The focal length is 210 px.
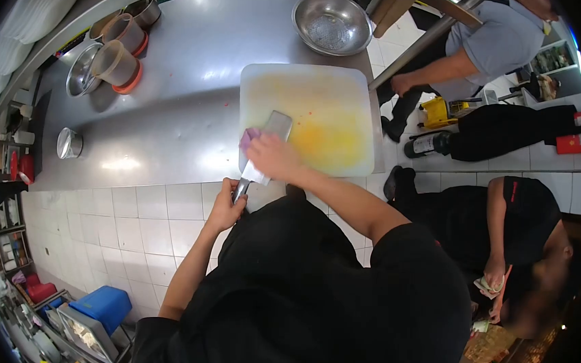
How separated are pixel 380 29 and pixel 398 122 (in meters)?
0.853

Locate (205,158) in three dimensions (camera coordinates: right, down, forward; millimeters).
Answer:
(-250, -67, 577)

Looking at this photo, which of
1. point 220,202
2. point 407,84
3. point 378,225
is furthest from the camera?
point 407,84

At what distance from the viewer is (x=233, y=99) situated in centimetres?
57.6

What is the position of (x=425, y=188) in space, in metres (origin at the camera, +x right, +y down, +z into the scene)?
(0.865, 0.049, 1.133)

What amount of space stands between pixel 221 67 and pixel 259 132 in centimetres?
27.4

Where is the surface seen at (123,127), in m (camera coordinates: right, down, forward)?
(-0.580, -0.185, 0.541)

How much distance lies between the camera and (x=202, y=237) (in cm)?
44.9

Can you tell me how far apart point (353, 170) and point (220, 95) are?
0.455 m

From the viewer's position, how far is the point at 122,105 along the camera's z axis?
20.99 inches

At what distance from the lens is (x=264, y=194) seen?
137.1 centimetres

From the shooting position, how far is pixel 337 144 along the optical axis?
1.906ft

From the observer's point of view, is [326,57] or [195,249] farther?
[326,57]

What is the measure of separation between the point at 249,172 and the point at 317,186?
0.194 m

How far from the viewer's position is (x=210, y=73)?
0.568 m

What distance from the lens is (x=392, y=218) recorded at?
34.5 cm

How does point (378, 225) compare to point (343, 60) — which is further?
point (343, 60)

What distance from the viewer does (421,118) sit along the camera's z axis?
1.519 meters

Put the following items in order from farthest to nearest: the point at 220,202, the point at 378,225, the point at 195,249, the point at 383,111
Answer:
the point at 383,111
the point at 220,202
the point at 195,249
the point at 378,225

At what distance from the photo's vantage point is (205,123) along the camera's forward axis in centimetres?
57.6

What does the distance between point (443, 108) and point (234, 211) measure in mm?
1663

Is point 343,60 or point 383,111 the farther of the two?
point 383,111

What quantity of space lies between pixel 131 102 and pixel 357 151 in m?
0.778
